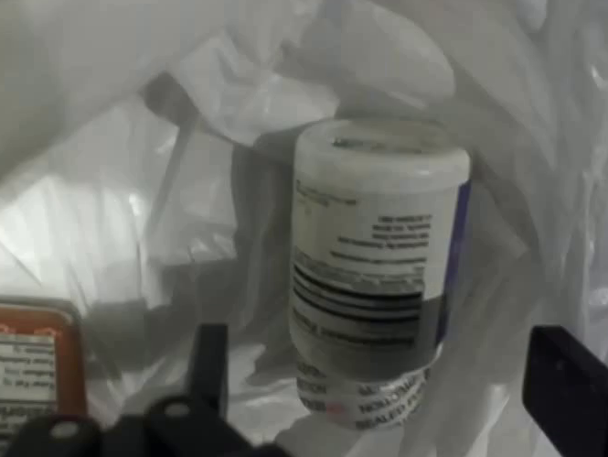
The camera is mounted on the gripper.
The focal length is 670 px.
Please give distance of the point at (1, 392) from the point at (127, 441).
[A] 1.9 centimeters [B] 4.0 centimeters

B

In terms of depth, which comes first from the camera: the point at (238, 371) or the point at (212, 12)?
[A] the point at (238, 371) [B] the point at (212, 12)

B

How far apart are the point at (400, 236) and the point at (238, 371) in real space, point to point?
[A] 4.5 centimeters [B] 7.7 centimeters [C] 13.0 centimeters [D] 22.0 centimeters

B

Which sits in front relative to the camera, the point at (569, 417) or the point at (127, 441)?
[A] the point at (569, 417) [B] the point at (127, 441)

B

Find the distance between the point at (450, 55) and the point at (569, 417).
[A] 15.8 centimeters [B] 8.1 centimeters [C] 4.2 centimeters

B

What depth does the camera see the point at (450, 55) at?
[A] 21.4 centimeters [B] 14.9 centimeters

B

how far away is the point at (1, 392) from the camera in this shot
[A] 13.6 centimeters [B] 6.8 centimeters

A

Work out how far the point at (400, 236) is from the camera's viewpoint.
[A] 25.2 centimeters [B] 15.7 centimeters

B

